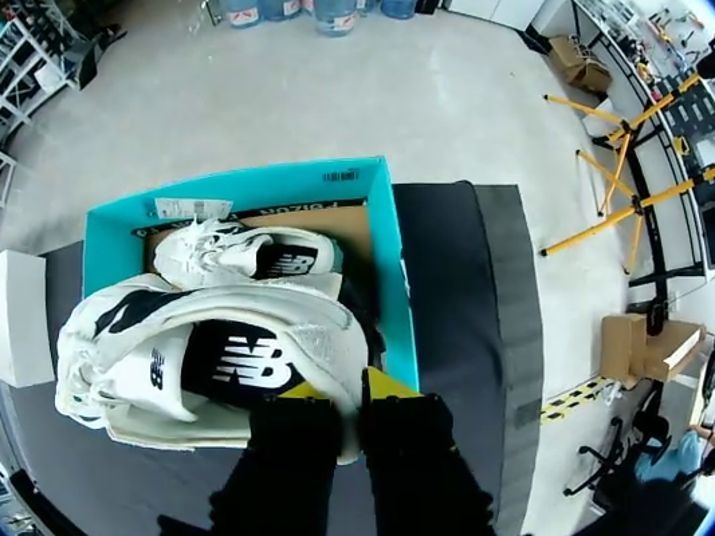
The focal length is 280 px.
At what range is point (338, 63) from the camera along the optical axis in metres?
1.383

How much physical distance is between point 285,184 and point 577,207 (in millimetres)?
1853

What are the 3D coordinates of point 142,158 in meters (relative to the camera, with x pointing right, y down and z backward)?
(-1.255, -0.639, -1.205)

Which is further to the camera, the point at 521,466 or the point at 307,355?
the point at 521,466

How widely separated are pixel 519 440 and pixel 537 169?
155.1 cm

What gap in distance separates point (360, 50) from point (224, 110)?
36.59 inches

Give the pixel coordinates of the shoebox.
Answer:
(393,272)

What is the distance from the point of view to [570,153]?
1.422 meters

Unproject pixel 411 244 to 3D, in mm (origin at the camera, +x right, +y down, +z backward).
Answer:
(84, -37, -434)

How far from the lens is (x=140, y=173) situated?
3.903 ft

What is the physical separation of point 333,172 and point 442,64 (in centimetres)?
177.3

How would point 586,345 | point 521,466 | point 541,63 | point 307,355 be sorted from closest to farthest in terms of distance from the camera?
point 307,355, point 521,466, point 586,345, point 541,63

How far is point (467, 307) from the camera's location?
42.8 centimetres

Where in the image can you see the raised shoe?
(200, 363)

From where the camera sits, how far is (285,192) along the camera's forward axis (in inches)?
13.24

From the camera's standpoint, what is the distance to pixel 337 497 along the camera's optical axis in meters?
0.367

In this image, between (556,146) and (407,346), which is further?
(556,146)

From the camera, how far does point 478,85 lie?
143.5 centimetres

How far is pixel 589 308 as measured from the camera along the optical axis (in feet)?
4.269
